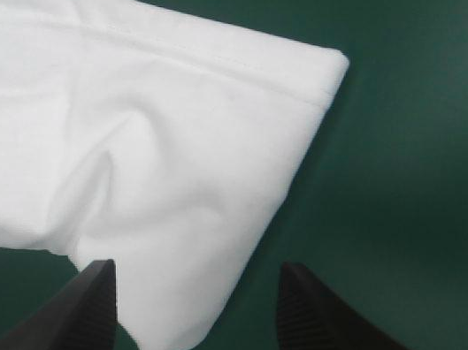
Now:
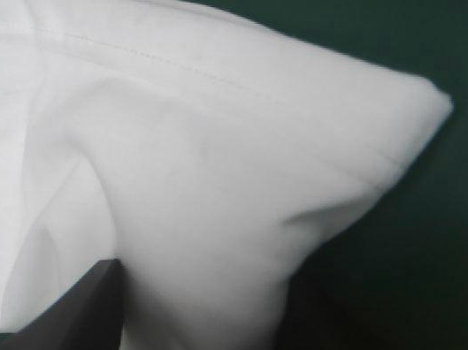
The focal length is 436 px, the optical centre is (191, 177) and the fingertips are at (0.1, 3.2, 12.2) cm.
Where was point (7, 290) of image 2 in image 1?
[52, 206]
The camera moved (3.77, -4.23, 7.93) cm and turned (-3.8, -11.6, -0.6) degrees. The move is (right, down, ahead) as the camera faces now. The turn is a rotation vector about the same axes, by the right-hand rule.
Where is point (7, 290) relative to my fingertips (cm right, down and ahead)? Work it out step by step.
Match in image 1: (52, 206)
Lens distortion: small
With the camera's turn undone = (52, 206) rotated by (3.8, 11.6, 0.6) degrees = (145, 175)
Parallax in x = 145 − 7 = 138 px
Pixels from centre = 145 − 191 = -46 px
Depth = (focal length × move right − pixels from centre × move ahead) / parallax = (436 × 3.77 − (-46) × 7.93) / 138 = (1643.72 − (-364.78)) / 138 = 2008.5 / 138 = 14.6 cm
Right of the camera = (x − centre x) × depth / focal length = (7 − 191) × 14.6 / 436 = -6.2 cm
Down from the camera = (y − centre y) × depth / focal length = (290 − 177) × 14.6 / 436 = 3.8 cm
From the fingertips = (right, down, depth) − fingertips = (-6.2, 3.8, 14.6) − (0.1, 3.2, 12.2) = (-6.3, 0.6, 2.4) cm
Would the fingertips close on that exact spot? no
